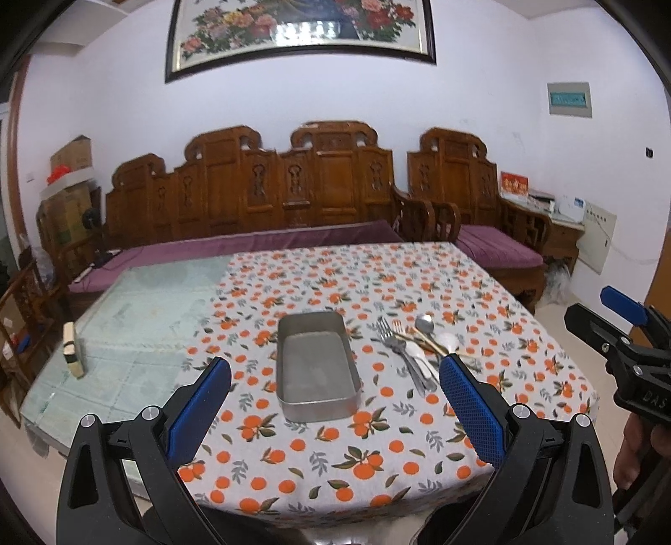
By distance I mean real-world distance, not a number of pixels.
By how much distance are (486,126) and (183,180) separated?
6.900ft

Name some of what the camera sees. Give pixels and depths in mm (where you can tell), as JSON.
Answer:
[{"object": "small block", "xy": [70, 351]}, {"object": "glass-topped table", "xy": [139, 327]}, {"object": "empty rectangular metal tray", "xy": [317, 369], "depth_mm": 435}, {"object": "orange-patterned tablecloth", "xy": [378, 445], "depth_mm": 307}]

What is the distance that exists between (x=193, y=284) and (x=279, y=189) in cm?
91.7

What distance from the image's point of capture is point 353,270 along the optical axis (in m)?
0.761

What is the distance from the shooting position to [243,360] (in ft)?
1.493

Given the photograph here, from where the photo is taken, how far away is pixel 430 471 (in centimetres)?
26.0

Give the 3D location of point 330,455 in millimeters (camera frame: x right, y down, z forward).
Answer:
(-6, 231, 295)

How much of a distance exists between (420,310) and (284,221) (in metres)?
1.121

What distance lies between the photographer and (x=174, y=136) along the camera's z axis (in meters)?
1.255

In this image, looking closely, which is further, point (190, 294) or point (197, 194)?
point (197, 194)

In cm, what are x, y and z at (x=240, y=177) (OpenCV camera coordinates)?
(-57.5, -65.8, 139.6)

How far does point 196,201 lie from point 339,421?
156.9 centimetres

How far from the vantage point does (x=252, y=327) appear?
1.766ft

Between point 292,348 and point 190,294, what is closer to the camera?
point 292,348

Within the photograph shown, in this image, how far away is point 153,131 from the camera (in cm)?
120.6

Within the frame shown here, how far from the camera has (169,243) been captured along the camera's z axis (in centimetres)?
141.3

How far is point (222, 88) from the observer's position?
3.792 feet

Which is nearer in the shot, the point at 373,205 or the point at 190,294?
the point at 190,294
